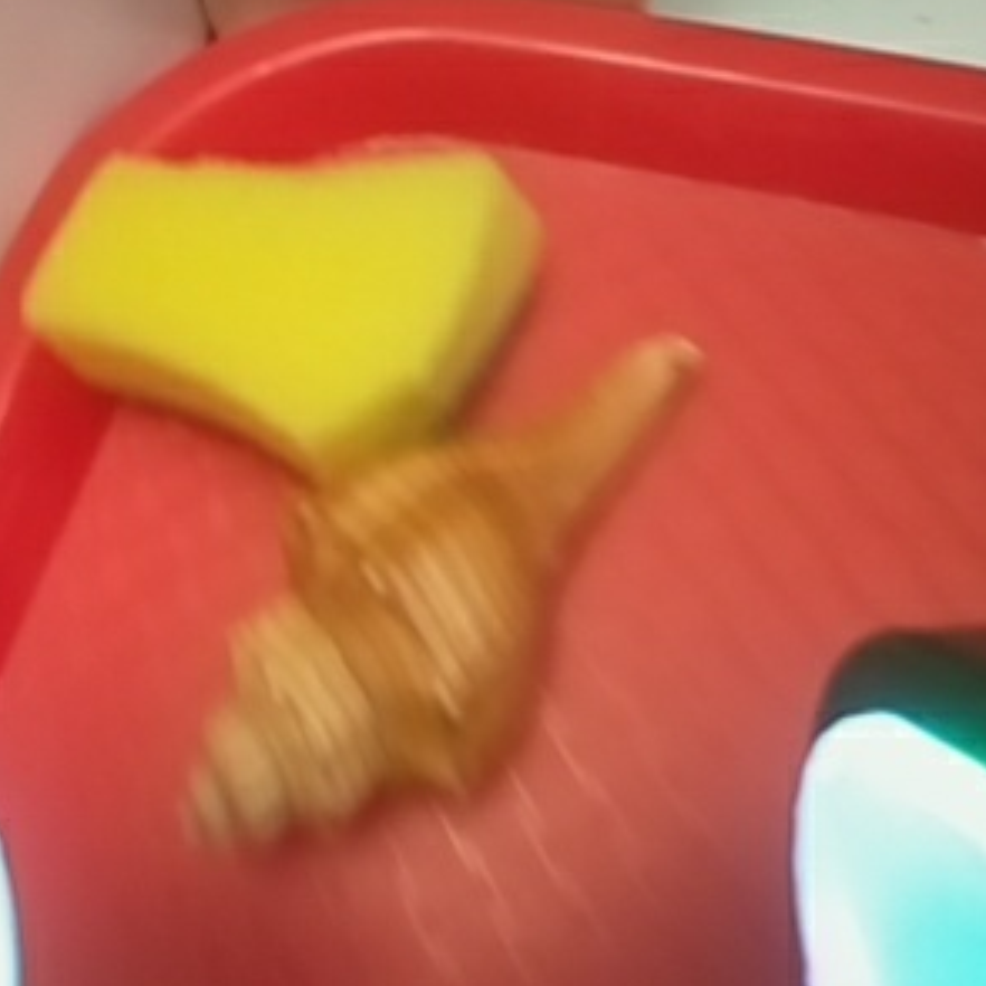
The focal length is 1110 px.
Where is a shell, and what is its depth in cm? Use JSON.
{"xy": [387, 672], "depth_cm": 11.7}
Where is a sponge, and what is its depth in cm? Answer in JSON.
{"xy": [313, 306], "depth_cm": 13.4}
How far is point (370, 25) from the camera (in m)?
0.172
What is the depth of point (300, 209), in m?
0.139
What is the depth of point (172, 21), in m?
0.183
